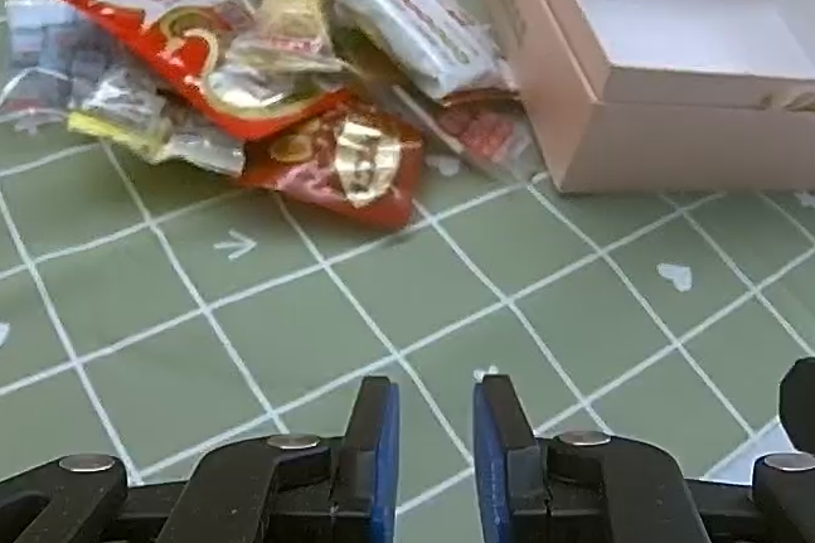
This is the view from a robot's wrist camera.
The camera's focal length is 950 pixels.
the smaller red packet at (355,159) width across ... 5.8 cm
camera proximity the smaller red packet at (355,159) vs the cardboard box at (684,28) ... The smaller red packet
